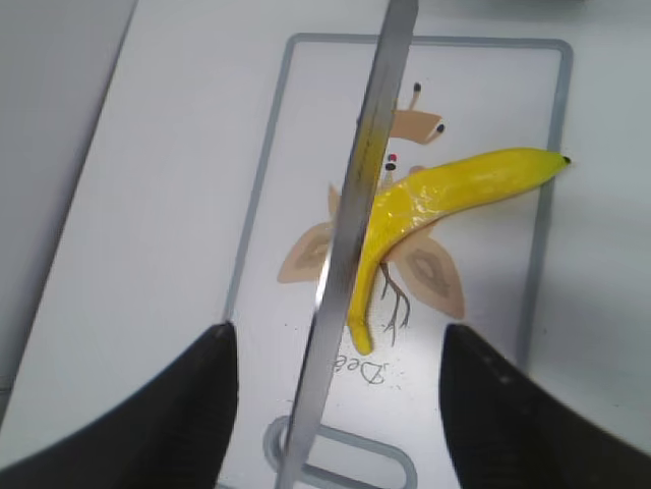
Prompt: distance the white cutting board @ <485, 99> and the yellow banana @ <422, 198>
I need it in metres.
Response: 0.096 meters.

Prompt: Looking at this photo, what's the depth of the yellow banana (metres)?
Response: 0.334 meters.

